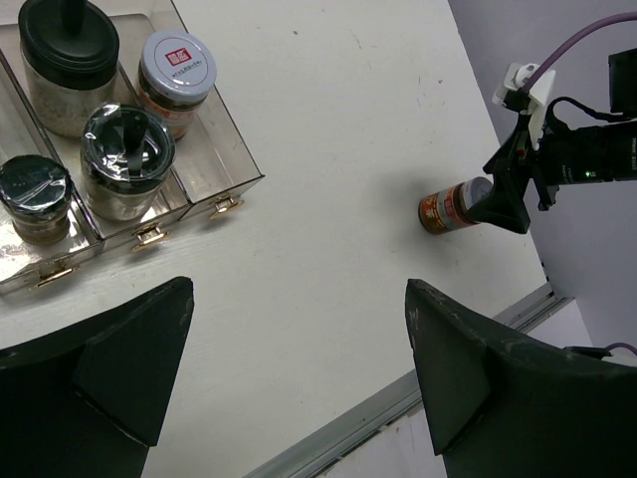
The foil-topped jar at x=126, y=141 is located 198 mm from the end effector's fingertips.
